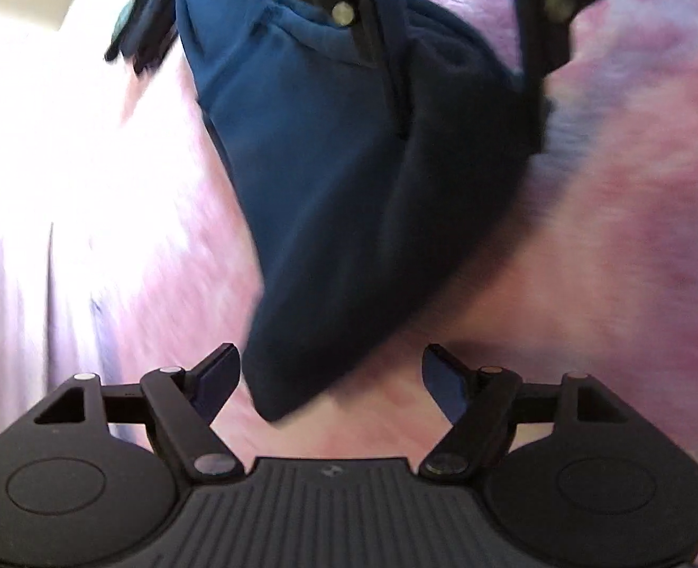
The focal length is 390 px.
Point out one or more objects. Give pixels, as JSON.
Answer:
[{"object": "navy garment", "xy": [339, 181]}]

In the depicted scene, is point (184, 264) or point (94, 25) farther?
point (94, 25)

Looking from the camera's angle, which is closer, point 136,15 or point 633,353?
point 633,353

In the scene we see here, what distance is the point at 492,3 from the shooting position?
138 mm

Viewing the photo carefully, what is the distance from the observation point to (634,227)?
10.0 centimetres

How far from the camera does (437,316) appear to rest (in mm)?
154

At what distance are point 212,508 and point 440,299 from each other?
0.397 ft

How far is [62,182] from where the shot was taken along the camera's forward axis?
91.4 cm

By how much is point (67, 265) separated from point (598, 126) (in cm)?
82.7

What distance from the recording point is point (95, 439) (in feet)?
0.200

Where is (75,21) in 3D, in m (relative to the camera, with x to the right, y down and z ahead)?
(-0.776, -0.735, 0.712)

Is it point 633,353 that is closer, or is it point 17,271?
point 633,353

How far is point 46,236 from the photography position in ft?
1.949

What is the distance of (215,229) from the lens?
1.027ft

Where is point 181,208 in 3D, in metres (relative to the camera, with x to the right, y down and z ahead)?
(-0.174, -0.077, 0.375)

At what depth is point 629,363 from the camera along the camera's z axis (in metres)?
0.097

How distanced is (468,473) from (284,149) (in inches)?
7.34

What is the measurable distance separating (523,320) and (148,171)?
1.745ft
